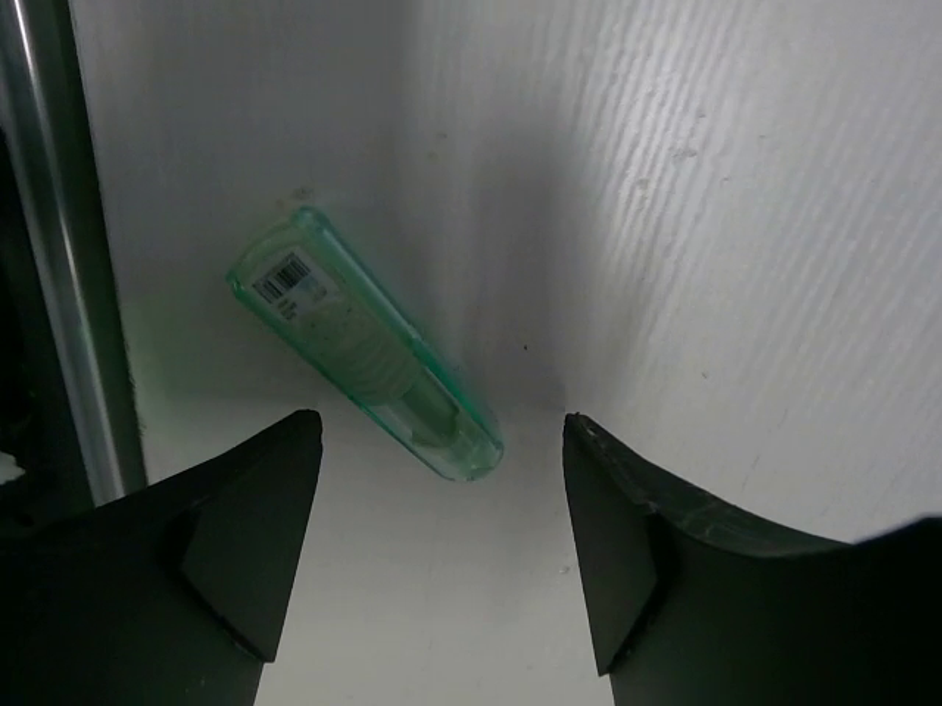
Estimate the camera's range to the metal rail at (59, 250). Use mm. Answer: 138 mm.
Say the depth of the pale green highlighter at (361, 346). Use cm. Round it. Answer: 14 cm.
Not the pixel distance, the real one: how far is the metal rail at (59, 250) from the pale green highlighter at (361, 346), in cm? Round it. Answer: 8 cm.
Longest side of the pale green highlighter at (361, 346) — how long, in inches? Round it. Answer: 3 in.
